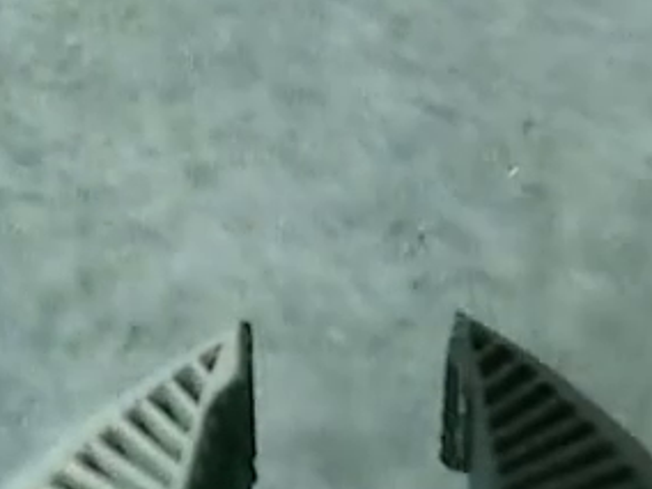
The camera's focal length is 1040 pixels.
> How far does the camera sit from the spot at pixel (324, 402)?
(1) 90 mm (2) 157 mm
(2) 157 mm
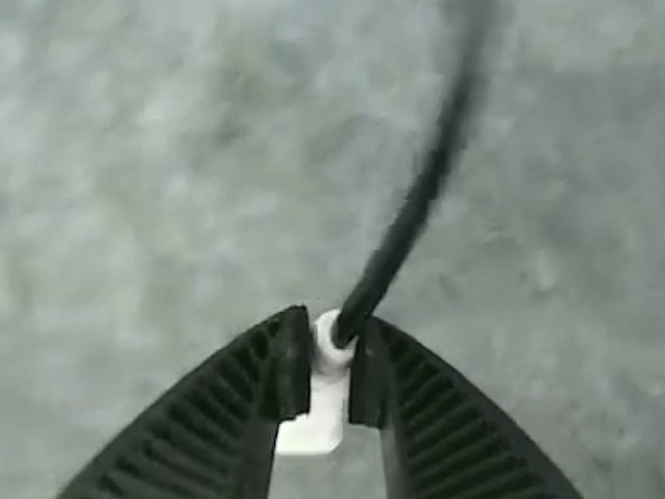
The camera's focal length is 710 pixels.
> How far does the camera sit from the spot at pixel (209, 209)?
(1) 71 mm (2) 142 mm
(2) 142 mm
